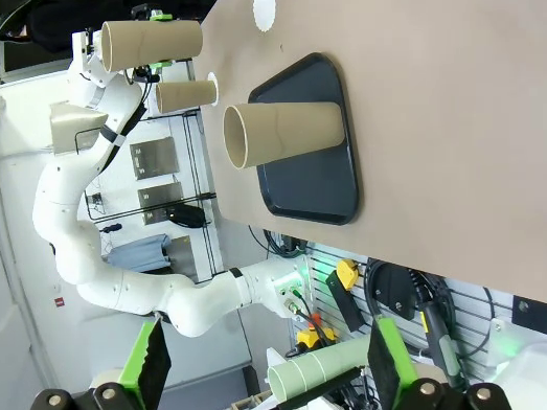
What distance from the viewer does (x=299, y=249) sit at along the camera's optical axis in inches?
40.57

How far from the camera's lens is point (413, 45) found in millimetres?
380

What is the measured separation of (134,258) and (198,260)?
2.689ft

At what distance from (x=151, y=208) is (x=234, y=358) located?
7.096ft

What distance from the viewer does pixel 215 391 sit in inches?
188.81

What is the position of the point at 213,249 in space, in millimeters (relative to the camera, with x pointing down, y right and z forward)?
(538, -724, 4554)

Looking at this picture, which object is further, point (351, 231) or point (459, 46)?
point (351, 231)

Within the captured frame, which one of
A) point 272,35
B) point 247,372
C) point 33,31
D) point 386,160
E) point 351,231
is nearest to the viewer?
point 386,160

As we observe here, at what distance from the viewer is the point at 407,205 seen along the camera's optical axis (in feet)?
1.475

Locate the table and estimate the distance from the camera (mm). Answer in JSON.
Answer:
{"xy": [447, 88], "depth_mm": 356}

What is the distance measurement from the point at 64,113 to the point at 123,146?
32.65 inches

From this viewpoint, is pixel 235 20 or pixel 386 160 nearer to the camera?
pixel 386 160

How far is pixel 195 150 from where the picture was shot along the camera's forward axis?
4.431 metres

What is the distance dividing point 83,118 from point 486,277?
4399mm

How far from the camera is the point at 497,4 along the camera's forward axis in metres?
0.271

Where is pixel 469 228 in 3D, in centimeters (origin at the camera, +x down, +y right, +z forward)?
(2.3, 20.8, 36.7)

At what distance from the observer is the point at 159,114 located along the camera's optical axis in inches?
164.20

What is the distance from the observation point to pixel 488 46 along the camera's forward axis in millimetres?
295
